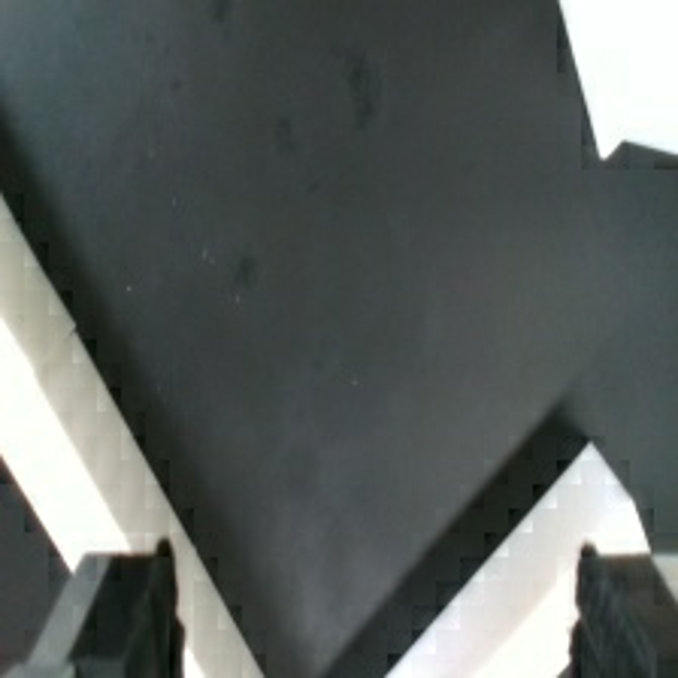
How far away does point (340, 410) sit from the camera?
199 millimetres

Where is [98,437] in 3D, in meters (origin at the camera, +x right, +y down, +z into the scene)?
(-0.092, 0.022, 0.180)

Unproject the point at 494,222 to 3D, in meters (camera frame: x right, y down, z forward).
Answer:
(0.060, -0.025, 0.189)

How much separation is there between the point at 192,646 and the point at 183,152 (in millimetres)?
108

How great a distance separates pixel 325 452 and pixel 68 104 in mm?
122

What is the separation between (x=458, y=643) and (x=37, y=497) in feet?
0.542

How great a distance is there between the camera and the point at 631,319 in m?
0.198

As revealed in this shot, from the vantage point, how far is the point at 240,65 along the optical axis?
0.575ft

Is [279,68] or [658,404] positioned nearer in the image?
[279,68]

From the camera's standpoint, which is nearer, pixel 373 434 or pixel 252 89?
pixel 252 89

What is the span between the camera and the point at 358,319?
0.633 feet

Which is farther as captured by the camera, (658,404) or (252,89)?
(658,404)

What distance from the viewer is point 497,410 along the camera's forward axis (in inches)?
7.96

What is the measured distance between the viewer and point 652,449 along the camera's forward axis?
0.684 feet

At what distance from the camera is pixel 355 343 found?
19.5 cm

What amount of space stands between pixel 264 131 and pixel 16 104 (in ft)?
0.295

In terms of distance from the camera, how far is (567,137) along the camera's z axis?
185 millimetres

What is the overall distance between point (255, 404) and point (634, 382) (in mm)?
159

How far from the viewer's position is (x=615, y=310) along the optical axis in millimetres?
198

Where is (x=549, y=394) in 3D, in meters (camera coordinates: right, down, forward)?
(0.087, 0.015, 0.202)
